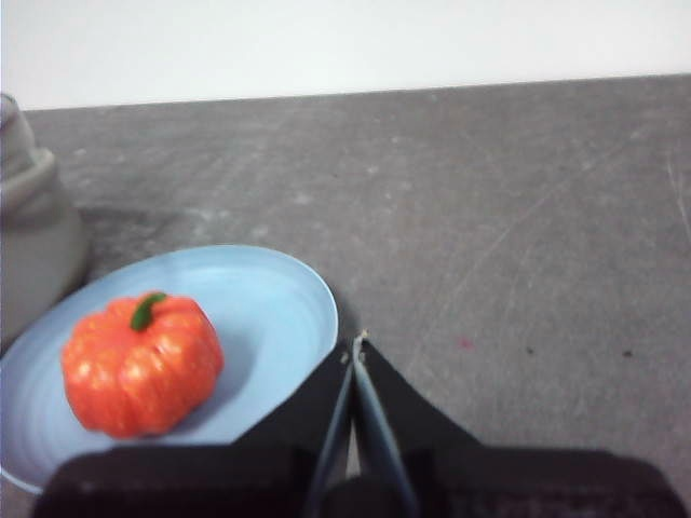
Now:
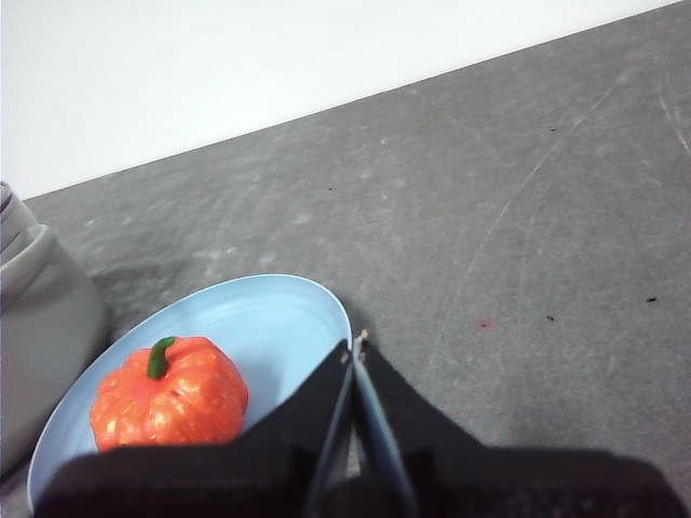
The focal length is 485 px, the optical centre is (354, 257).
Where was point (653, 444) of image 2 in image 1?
hidden
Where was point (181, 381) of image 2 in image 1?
[164, 339]
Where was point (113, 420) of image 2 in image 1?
[87, 363]
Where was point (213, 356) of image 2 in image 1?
[198, 320]
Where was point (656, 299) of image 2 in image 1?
[632, 354]
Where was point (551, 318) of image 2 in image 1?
[530, 352]
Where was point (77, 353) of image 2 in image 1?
[53, 285]
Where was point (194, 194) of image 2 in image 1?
[195, 148]
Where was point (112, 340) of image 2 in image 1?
[89, 278]
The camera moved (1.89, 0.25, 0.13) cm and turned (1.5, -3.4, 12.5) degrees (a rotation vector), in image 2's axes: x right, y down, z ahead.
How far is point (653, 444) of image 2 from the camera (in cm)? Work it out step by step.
In image 1: hidden, so can't triangulate
Depth by eye ≈ 20.6 cm
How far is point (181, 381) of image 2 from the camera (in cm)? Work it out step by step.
In image 1: (164, 339)
Lens distortion: small
With the camera's turn undone = (164, 339) rotated by (-1.5, 3.4, -12.5) degrees = (218, 386)
Disparity in x = 218 - 181 = 37 px
Pixels from centre = 218 - 354 = -136 px
Depth = (focal length × move right - pixels from centre × move ahead) / disparity = (485 × 1.89 - (-136) × 0.13) / 37 = (916.65 - (-17.68)) / 37 = 934.33 / 37 = 25.3 cm
